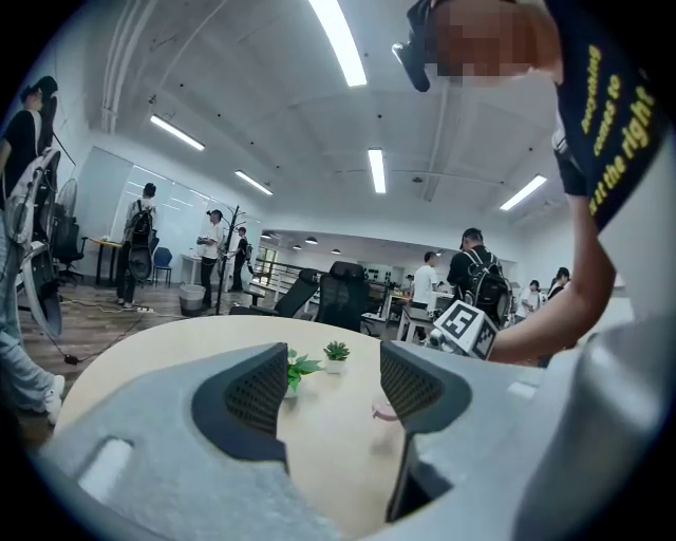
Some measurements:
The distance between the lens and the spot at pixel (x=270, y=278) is 505 cm.
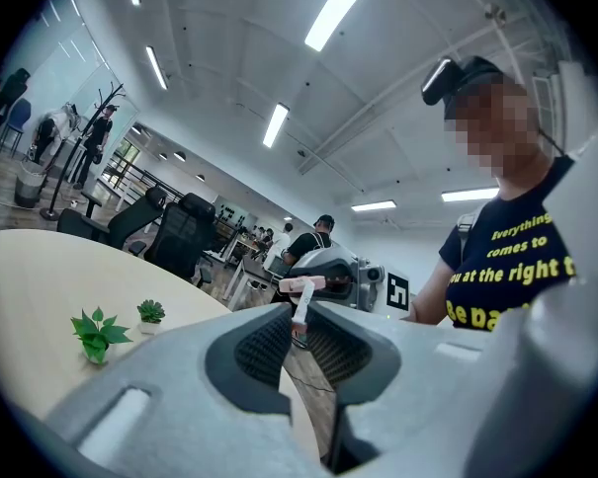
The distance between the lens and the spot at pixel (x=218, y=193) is 425 cm.
